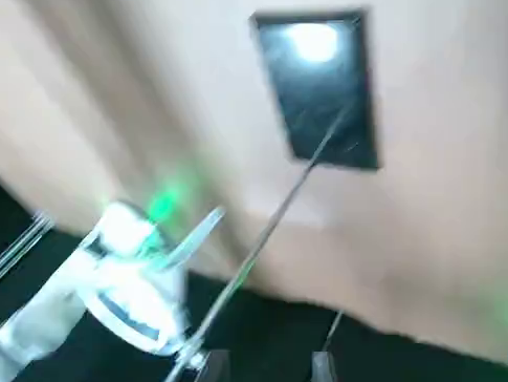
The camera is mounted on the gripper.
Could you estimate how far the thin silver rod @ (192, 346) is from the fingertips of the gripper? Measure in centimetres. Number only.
24.3
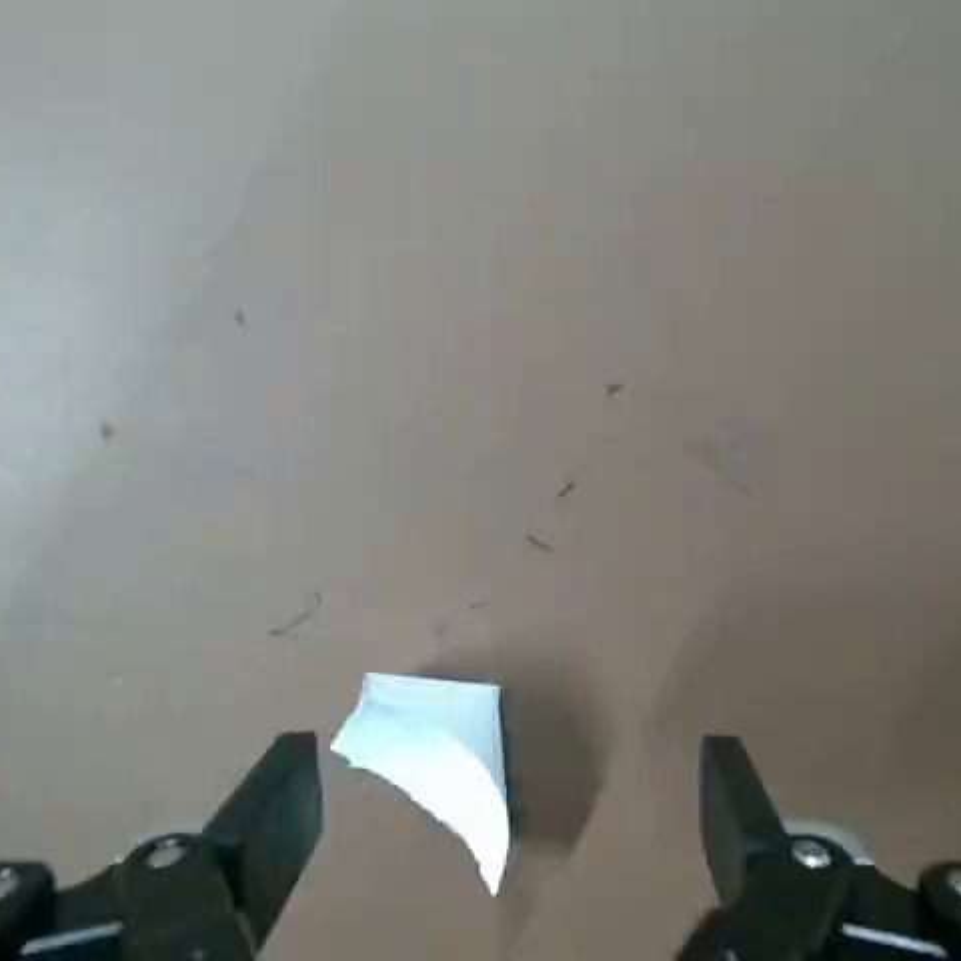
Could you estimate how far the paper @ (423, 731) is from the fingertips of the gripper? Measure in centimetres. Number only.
9.2
